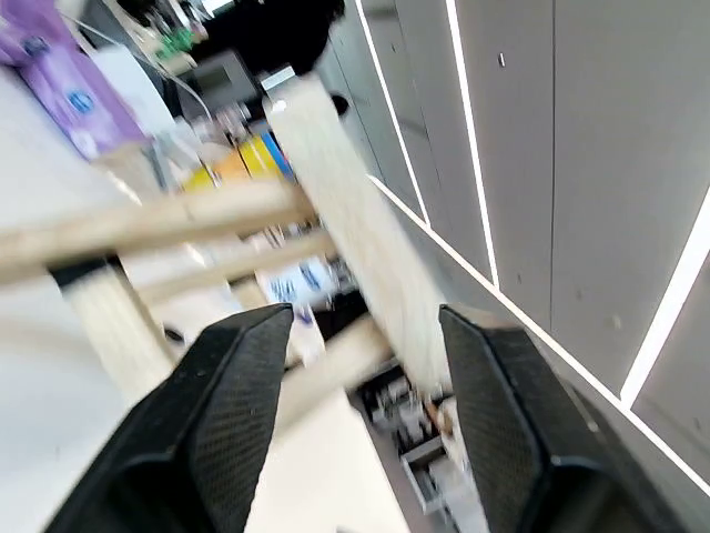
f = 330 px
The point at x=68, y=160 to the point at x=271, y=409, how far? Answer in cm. 45.8 centimetres or so.
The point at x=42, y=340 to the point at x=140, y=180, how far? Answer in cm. 37.9 centimetres or so.
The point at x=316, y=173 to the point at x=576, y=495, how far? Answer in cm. 11.7 centimetres or so.
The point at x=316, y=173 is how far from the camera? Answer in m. 0.126 metres.
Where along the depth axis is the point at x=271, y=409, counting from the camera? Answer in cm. Looks like 8.5 centimetres.
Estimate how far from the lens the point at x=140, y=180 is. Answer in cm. It's about 52.2 centimetres away.
